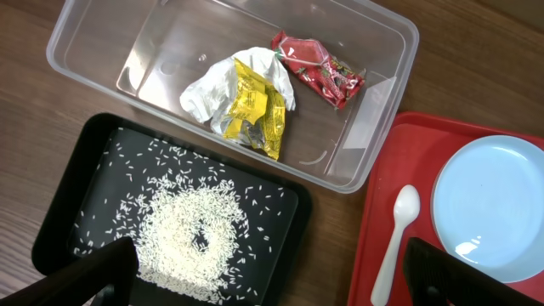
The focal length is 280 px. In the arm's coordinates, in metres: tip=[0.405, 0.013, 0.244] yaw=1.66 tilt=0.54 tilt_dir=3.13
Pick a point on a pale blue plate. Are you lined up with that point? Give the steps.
Pale blue plate: pixel (492, 204)
Spot straight below the gripper: (258, 195)
Error right in the picture ≈ 0.310 m
Error up in the picture ≈ -0.009 m
Picture right, in the arm's axes = (cos(yaw), sin(yaw)) = (cos(1.66), sin(1.66)) = (-0.089, 0.996)
Picture up, in the arm's axes = (-sin(yaw), cos(yaw)) = (-0.996, -0.089)
Move = error right * picture right + error up * picture up = 0.310 * (-0.089, 0.996) + (-0.009) * (-0.996, -0.089) = (-0.019, 0.310) m
Goal = tip + move = (0.405, 0.013) + (-0.019, 0.310) = (0.386, 0.323) m
Distance to move = sqrt((-0.019)^2 + 0.310^2) = 0.311 m
Lined up (within 0.02 m)? 0.311 >= 0.02, so no
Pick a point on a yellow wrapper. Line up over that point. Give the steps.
Yellow wrapper: pixel (258, 107)
Spot straight below the gripper: (258, 195)
Error right in the picture ≈ -0.003 m
Error up in the picture ≈ 0.100 m
Picture right, in the arm's axes = (cos(yaw), sin(yaw)) = (cos(1.66), sin(1.66)) = (-0.089, 0.996)
Picture up, in the arm's axes = (-sin(yaw), cos(yaw)) = (-0.996, -0.089)
Move = error right * picture right + error up * picture up = -0.003 * (-0.089, 0.996) + 0.100 * (-0.996, -0.089) = (-0.099, -0.012) m
Goal = tip + move = (0.405, 0.013) + (-0.099, -0.012) = (0.306, 0.001) m
Distance to move = sqrt((-0.099)^2 + (-0.012)^2) = 0.100 m
Lined up to begin with (within 0.02 m)? 0.100 >= 0.02, so no
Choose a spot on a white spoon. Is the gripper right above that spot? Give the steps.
White spoon: pixel (393, 238)
Spot straight below the gripper: (258, 195)
Error right in the picture ≈ 0.172 m
Error up in the picture ≈ -0.053 m
Picture right, in the arm's axes = (cos(yaw), sin(yaw)) = (cos(1.66), sin(1.66)) = (-0.089, 0.996)
Picture up, in the arm's axes = (-sin(yaw), cos(yaw)) = (-0.996, -0.089)
Move = error right * picture right + error up * picture up = 0.172 * (-0.089, 0.996) + (-0.053) * (-0.996, -0.089) = (0.037, 0.176) m
Goal = tip + move = (0.405, 0.013) + (0.037, 0.176) = (0.442, 0.189) m
Distance to move = sqrt(0.037^2 + 0.176^2) = 0.180 m
Lined up (within 0.02 m)? 0.180 >= 0.02, so no
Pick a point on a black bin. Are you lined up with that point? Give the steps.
Black bin: pixel (93, 161)
Spot straight below the gripper: (258, 195)
Error right in the picture ≈ -0.197 m
Error up in the picture ≈ 0.039 m
Picture right, in the arm's axes = (cos(yaw), sin(yaw)) = (cos(1.66), sin(1.66)) = (-0.089, 0.996)
Picture up, in the arm's axes = (-sin(yaw), cos(yaw)) = (-0.996, -0.089)
Move = error right * picture right + error up * picture up = -0.197 * (-0.089, 0.996) + 0.039 * (-0.996, -0.089) = (-0.021, -0.200) m
Goal = tip + move = (0.405, 0.013) + (-0.021, -0.200) = (0.384, -0.187) m
Distance to move = sqrt((-0.021)^2 + (-0.200)^2) = 0.201 m
Lined up (within 0.02 m)? 0.201 >= 0.02, so no
